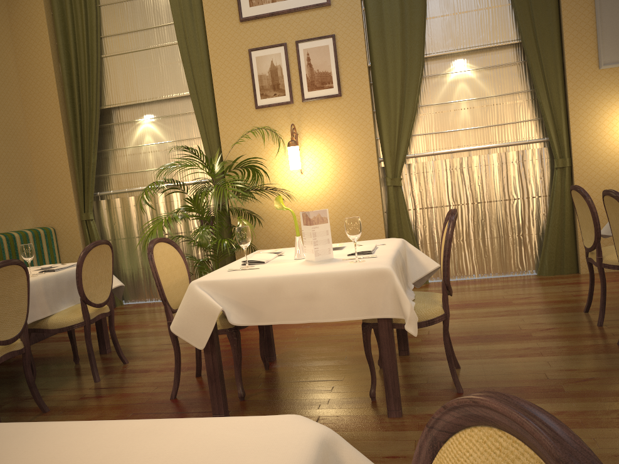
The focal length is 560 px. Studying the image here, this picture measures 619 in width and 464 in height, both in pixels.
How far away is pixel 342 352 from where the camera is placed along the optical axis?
150 inches

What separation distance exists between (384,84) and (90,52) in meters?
3.33

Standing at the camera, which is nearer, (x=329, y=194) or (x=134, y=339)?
(x=134, y=339)

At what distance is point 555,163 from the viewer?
17.5 ft

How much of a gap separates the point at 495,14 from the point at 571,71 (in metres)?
0.91

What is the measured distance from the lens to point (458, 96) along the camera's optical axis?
18.5 feet

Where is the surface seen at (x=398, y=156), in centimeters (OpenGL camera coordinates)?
(91, 77, -565)

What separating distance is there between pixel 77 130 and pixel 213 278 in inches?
173

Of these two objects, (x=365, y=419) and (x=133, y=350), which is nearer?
(x=365, y=419)

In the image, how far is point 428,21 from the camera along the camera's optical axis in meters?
5.53

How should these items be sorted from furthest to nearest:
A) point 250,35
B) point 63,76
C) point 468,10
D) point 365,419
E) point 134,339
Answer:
point 63,76
point 250,35
point 468,10
point 134,339
point 365,419

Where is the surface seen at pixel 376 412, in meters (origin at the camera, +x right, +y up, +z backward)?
(0.34, -0.91, -2.79)

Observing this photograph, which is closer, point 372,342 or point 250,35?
point 372,342

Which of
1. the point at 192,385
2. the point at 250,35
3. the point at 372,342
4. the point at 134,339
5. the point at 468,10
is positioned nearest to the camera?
the point at 192,385

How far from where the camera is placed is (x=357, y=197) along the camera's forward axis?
5.74 metres

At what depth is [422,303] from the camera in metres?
2.95

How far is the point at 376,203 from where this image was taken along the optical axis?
5709mm

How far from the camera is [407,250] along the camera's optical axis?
355 cm

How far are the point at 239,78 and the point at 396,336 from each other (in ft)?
10.8

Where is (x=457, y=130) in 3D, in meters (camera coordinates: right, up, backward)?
(1.50, 1.03, -5.63)

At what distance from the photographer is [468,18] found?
5441 millimetres

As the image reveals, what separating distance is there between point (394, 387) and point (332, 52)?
3.90m

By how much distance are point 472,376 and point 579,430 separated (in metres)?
0.78
